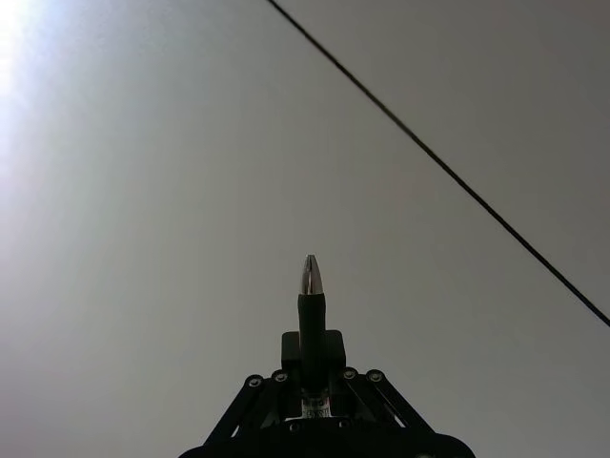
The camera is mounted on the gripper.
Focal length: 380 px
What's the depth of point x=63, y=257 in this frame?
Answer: 20.6 inches.
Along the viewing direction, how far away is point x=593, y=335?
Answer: 12.3 inches.
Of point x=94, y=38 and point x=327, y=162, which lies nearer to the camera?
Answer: Point x=327, y=162.
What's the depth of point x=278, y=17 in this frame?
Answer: 13.5 inches.
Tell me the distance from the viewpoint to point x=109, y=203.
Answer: 18.5 inches.
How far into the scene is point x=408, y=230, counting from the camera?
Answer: 13.7 inches.
